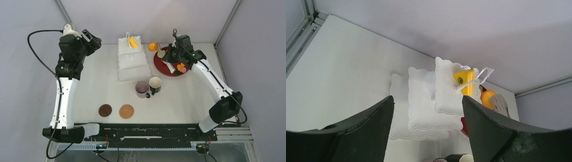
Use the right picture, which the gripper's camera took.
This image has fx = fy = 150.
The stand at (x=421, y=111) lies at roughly 44.3 centimetres from the camera.
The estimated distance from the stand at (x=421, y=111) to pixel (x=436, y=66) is 15.6 centimetres.
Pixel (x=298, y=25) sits 51.2 centimetres from the camera.
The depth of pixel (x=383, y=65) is 58.3 centimetres.
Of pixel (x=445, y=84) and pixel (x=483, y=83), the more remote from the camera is pixel (x=483, y=83).
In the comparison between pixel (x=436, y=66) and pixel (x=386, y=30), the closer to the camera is pixel (x=436, y=66).
